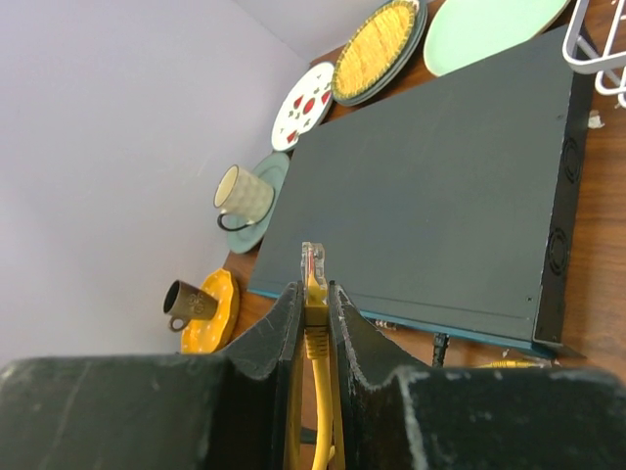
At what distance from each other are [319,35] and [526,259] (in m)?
0.703

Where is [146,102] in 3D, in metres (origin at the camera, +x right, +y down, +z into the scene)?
(-0.335, -0.266, 0.733)

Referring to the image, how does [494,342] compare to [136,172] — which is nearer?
[494,342]

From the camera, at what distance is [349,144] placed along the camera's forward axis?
0.538 m

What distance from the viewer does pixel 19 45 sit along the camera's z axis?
0.618 meters

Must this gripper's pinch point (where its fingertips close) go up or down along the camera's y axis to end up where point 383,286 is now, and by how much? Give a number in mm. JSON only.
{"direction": "down", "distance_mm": 28}

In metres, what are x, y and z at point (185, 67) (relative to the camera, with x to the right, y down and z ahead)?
(-0.272, -0.349, 0.765)

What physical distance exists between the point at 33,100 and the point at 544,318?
79.2cm

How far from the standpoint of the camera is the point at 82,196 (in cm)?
69.1

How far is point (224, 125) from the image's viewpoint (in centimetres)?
82.3

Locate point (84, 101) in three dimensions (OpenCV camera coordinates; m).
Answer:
(-0.420, -0.248, 0.676)

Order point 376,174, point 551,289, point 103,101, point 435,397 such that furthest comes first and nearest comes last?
1. point 103,101
2. point 376,174
3. point 551,289
4. point 435,397

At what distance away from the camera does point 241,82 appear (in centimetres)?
83.2

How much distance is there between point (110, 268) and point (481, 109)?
68.7 cm

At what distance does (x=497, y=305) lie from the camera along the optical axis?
0.949 ft

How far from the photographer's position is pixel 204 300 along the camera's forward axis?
0.719m

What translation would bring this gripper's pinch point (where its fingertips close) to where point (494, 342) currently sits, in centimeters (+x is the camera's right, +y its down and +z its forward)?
(13.0, 5.7, 13.3)

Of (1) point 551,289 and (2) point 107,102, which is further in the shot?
(2) point 107,102

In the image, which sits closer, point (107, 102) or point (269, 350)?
point (269, 350)

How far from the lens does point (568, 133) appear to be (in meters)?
0.305

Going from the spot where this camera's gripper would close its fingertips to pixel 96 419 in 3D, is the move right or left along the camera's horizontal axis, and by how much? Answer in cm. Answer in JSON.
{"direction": "left", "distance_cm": 1.7}

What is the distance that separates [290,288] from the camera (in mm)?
131

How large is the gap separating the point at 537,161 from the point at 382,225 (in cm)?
16.4

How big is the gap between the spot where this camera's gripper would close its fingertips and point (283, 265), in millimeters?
409

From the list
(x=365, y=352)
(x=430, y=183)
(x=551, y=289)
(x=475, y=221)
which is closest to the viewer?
(x=365, y=352)

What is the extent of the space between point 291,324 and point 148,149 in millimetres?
752

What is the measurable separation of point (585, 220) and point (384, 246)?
17.9 cm
